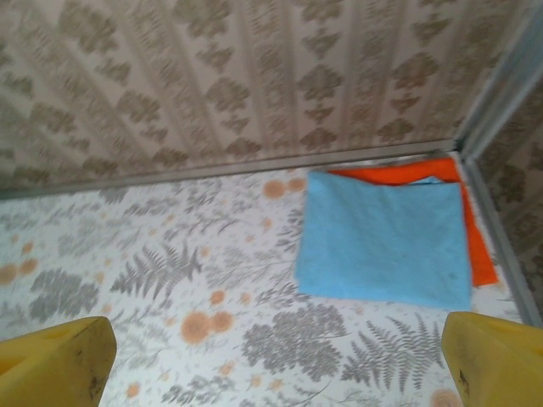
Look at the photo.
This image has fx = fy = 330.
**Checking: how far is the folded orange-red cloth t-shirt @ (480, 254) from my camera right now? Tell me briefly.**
Estimated at 491 mm.

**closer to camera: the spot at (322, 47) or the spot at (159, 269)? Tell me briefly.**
Looks like the spot at (322, 47).

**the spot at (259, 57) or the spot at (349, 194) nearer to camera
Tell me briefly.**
The spot at (259, 57) is in front.

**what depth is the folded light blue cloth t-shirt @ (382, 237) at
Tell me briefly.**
It's 505 mm away.

